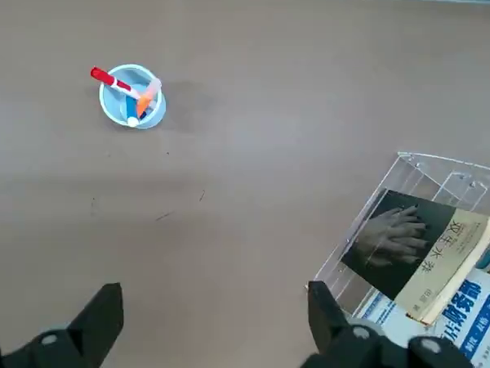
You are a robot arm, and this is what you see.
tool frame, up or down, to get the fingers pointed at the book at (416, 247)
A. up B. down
B.
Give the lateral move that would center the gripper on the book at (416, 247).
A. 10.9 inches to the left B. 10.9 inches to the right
B.
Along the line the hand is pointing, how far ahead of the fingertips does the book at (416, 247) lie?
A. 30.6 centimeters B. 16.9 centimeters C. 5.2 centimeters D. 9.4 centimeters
A.
